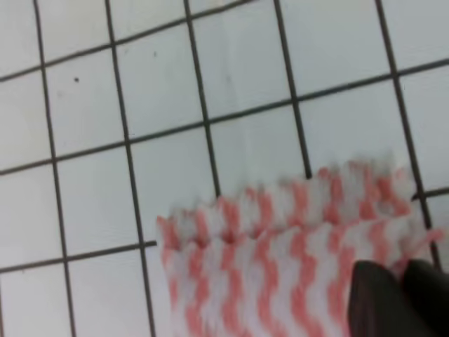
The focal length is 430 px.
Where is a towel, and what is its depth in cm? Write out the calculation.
Location: (280, 239)
Opposite edges: (169, 295), (423, 229)
Size in the image = sqrt((423 - 169)**2 + (295 - 229)**2) = 262 px
Actual size ~ 10.6 cm
Distance from the camera = focal length * actual size / size in the image = 430 * 10.6 / 262 = 17.4 cm
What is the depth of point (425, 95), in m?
0.176
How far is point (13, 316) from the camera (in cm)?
23.5
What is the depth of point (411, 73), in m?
0.178
